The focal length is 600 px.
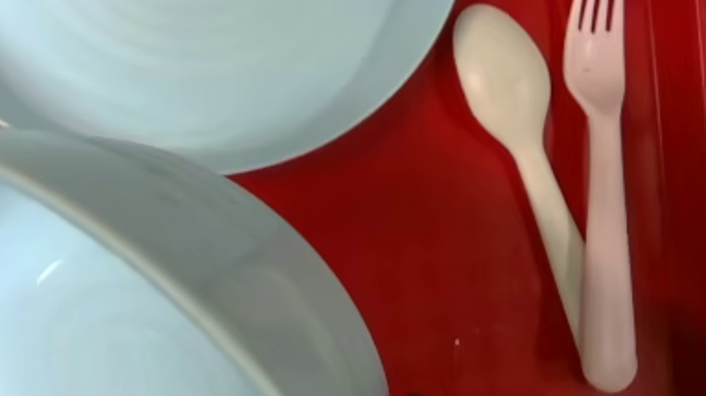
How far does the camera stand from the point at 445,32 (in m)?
0.217

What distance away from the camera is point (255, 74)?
0.682 ft

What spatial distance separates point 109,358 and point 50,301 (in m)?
0.014

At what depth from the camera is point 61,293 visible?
10.5 cm

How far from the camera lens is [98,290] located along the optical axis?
0.104 metres

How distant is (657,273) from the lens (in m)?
0.232

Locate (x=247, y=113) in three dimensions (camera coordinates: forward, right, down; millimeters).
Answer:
(207, -35, -29)

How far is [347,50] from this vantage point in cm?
21.0

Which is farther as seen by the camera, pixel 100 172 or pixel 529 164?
pixel 529 164

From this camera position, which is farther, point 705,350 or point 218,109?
point 705,350

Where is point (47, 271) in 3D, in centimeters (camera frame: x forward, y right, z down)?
(10.6, -5.2, 1.3)

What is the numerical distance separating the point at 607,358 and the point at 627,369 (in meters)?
0.010

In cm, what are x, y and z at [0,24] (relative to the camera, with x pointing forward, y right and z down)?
(19.7, -11.1, -5.5)

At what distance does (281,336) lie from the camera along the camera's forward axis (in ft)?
0.245

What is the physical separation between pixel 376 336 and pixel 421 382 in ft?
0.082

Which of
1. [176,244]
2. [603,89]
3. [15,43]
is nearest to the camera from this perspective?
[176,244]

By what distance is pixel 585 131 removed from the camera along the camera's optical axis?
0.224 m

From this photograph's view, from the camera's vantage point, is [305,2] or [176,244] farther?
[305,2]

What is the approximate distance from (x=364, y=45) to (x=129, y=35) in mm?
77

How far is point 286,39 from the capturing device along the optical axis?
0.685ft

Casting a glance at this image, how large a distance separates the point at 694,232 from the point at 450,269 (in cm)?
9.9

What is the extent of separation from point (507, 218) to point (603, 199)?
0.118 ft

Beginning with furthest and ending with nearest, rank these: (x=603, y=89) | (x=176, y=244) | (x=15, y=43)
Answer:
(x=603, y=89) > (x=15, y=43) > (x=176, y=244)
